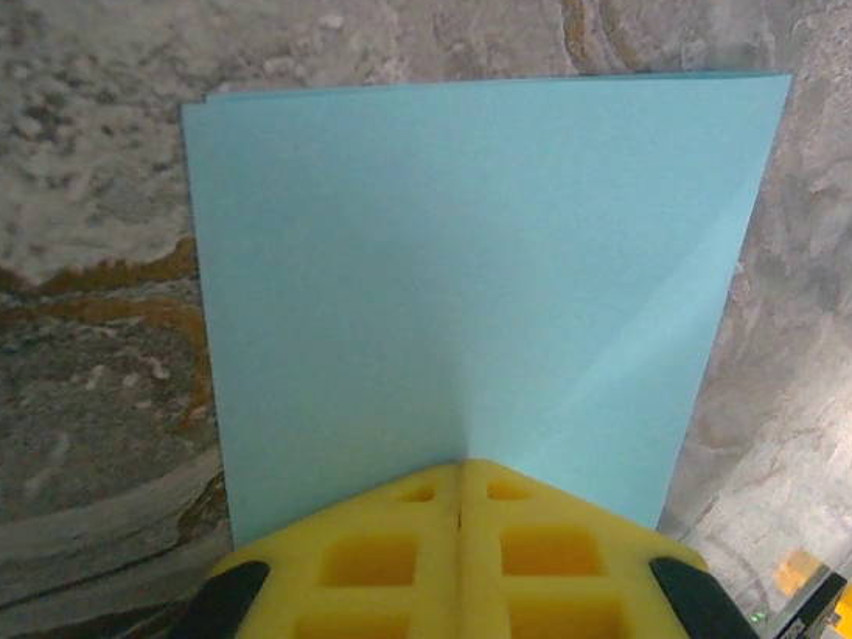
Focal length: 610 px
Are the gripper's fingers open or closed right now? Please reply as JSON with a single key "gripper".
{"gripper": "closed"}
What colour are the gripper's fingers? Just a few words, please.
Bright yellow
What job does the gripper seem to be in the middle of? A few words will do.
Folding or pressing a sheet of paper
Before approaching the flat blue rectangle seen at (468,268), how far must I move horizontally and vertically to be lined up in cm? Use signs: + is right and down.
0.2, -3.9
